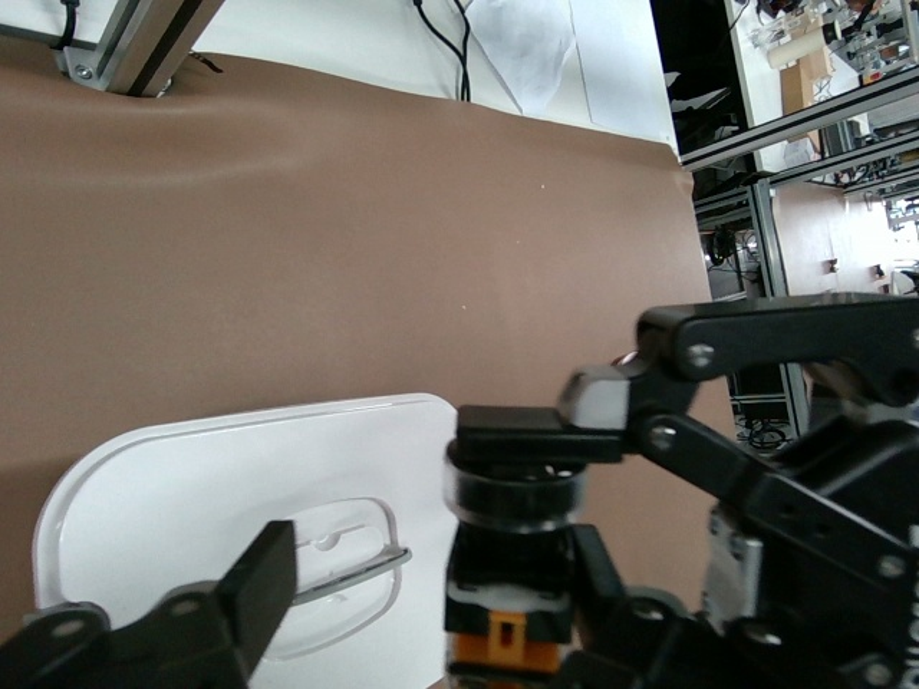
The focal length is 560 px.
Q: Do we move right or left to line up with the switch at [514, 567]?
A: right
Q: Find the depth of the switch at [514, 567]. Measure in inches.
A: 5.8 in
